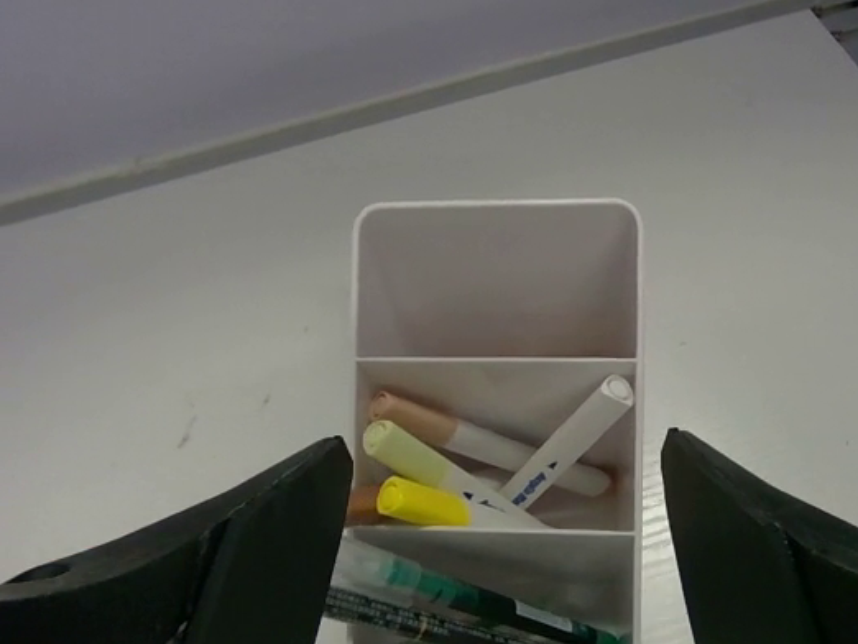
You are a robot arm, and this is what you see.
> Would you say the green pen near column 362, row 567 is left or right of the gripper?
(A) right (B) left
B
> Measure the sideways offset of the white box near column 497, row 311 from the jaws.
left 6mm
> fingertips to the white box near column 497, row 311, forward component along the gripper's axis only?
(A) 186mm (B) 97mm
B
